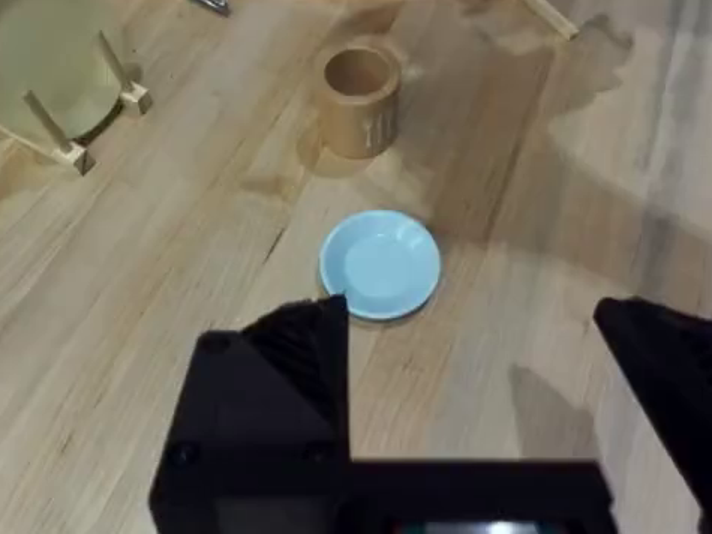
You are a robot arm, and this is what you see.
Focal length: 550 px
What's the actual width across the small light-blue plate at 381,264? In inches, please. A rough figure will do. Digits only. 3
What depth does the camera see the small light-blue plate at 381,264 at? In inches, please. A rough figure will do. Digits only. 14
